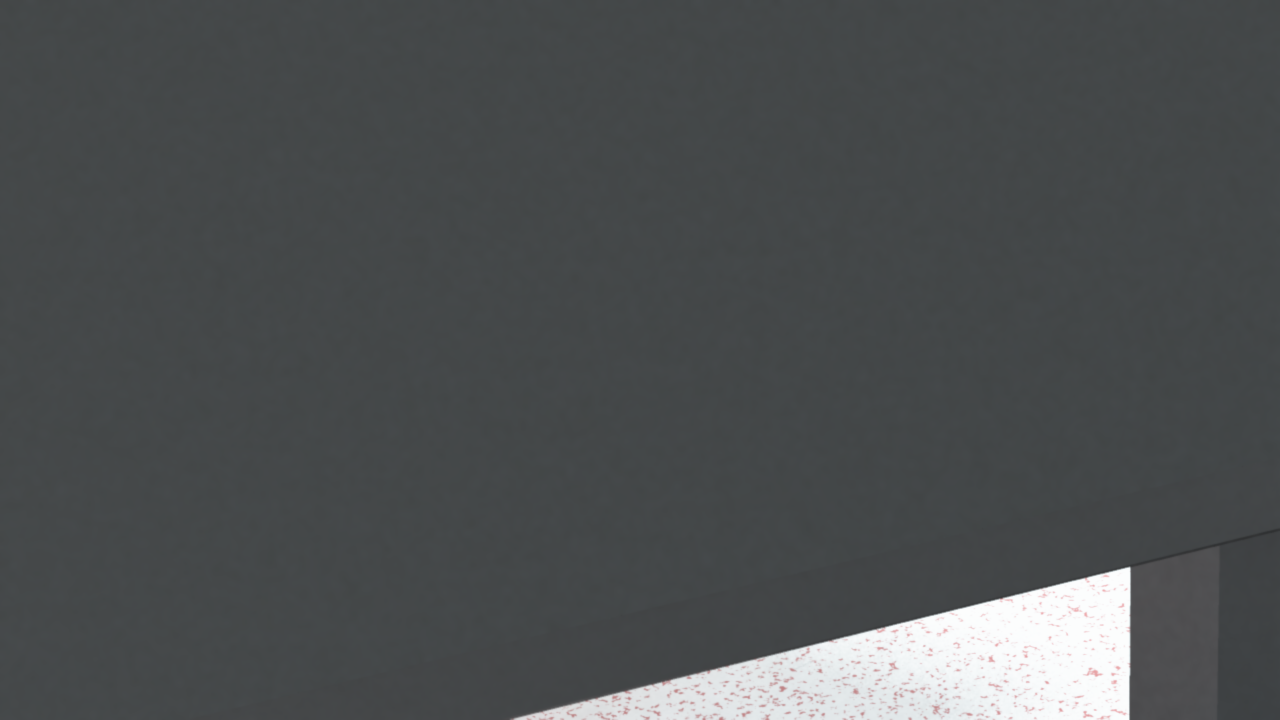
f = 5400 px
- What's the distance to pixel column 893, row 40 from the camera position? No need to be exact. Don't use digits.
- Sixty-seven centimetres
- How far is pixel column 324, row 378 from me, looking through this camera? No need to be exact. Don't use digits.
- Sixty-six centimetres
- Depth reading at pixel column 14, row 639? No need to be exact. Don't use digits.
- Sixty-five centimetres
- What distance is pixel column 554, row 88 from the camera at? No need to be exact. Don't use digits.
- Sixty-six centimetres
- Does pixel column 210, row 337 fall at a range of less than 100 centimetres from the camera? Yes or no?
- Yes
